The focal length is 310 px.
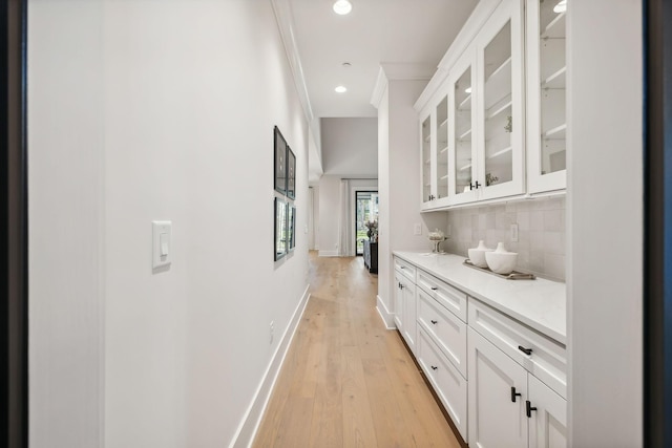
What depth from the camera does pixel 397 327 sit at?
10.3 ft

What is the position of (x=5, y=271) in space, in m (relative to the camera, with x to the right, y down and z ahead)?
(-0.33, 0.05, 0.30)

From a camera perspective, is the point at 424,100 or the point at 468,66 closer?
the point at 468,66

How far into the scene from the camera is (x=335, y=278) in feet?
20.1

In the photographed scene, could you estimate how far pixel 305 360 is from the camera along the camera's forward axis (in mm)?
2502

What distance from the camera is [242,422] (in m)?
1.42

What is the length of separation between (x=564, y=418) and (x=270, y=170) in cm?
185

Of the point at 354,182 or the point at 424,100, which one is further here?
the point at 354,182

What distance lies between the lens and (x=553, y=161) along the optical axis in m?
1.38

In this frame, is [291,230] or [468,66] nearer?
[468,66]

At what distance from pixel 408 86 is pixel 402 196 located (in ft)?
3.97

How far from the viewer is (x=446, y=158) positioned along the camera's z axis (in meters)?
2.65

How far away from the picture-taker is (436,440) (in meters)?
1.58

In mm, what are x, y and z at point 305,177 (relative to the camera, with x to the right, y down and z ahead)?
(-424, -632, 4191)

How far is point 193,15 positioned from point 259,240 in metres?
1.12

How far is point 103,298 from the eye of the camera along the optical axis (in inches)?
22.2

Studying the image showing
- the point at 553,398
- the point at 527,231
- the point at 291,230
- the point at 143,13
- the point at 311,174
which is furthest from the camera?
the point at 311,174

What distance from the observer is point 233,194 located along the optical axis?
134 centimetres

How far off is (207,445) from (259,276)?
85 cm

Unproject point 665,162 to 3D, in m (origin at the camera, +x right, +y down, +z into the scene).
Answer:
(0.32, -0.06, 0.30)

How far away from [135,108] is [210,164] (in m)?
0.41

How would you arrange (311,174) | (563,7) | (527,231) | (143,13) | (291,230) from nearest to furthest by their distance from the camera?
(143,13)
(563,7)
(527,231)
(291,230)
(311,174)

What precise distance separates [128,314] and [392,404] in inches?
68.2
